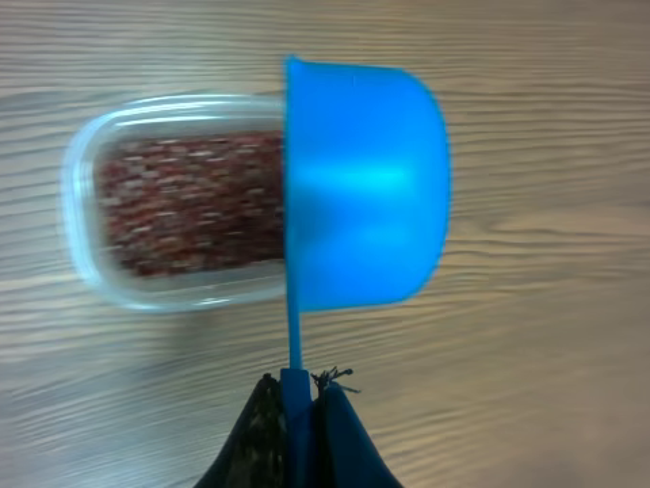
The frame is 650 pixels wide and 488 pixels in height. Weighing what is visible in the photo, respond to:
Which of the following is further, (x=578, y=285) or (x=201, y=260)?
(x=578, y=285)

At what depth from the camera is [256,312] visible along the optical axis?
1.099ft

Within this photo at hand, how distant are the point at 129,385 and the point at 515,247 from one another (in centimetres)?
34.7

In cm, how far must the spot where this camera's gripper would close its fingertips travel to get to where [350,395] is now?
28.8

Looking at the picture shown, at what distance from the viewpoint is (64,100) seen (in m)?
0.281

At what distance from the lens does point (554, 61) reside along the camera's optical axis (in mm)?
414

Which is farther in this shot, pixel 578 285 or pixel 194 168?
pixel 578 285

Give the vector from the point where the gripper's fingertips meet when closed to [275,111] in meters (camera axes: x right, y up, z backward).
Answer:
(-0.026, 0.113, -0.165)

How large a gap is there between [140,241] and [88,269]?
4.5cm

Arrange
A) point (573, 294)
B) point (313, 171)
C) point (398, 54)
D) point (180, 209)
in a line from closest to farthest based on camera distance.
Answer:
point (313, 171), point (180, 209), point (398, 54), point (573, 294)

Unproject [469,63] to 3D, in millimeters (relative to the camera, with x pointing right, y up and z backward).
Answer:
(125, 157, -383)

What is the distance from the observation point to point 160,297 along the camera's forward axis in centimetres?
24.5

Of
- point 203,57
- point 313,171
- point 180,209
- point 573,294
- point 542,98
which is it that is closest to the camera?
point 313,171

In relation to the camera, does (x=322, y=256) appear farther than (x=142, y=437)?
No

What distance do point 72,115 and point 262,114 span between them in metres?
0.132

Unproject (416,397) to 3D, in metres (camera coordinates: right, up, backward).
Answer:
(0.080, -0.135, -0.389)

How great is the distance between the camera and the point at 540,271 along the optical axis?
0.425 metres

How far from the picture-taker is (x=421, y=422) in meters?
0.393

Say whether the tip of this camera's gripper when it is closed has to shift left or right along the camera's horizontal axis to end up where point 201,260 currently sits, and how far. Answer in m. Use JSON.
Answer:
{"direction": "left", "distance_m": 0.079}

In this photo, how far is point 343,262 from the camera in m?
0.107

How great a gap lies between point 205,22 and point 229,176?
11.6 centimetres

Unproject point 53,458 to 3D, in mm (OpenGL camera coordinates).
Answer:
(-187, -148, -294)

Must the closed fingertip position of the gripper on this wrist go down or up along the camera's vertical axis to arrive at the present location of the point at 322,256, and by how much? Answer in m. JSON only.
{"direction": "up", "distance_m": 0.031}

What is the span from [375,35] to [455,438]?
359mm

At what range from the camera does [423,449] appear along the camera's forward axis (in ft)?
1.297

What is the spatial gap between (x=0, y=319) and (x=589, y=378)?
0.524 m

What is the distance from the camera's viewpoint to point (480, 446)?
41.6 centimetres
